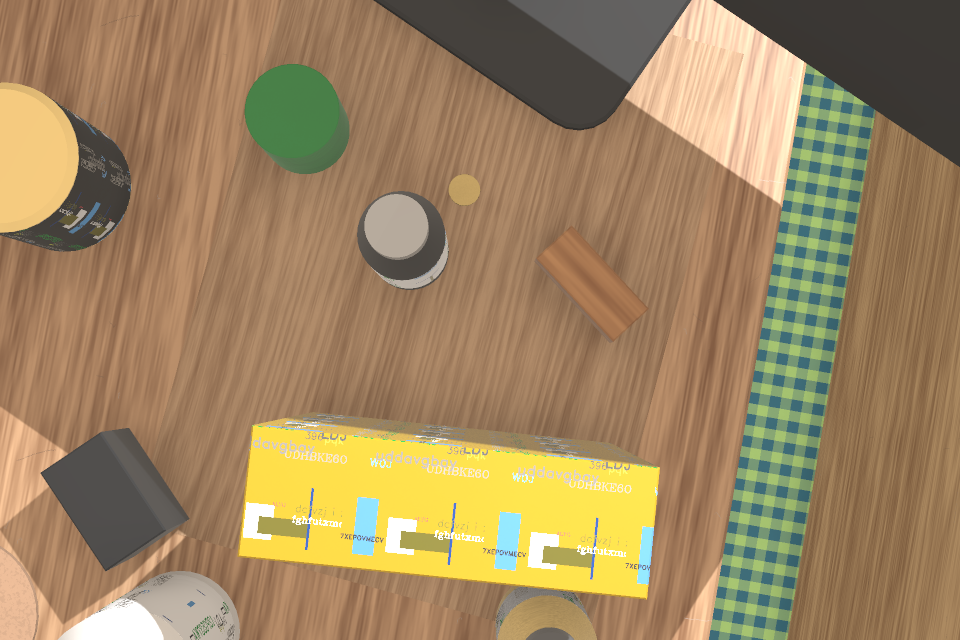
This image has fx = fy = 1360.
So is the cylinder @ 297,118 further from the camera than 1000 mm, would you say? (Y/N)
N
Quick one: depth of the coin @ 464,190? No need to be exact. Tell me briefly.
768 mm or so.
Report the depth value at the block @ 591,284. No need to be exact. Answer in a sentence.
I'd estimate 746 mm.
I want to know how far the point at 532,99 is from the camera. No need to be exact. Tell me briefly.
About 763 mm from the camera.
Could you estimate how far the point at 379,576 is from the camera? No need to be exact. Tell me briefly.
Around 761 mm.
Work out how far the can @ 57,174 is from the camera's viewpoint. No need to be exact. Tell me briefly.
Estimated at 660 mm.
Quick one: the point at 349,425 or the point at 874,266, which is farther out from the camera? Answer in a sentence.
The point at 874,266 is the more distant one.
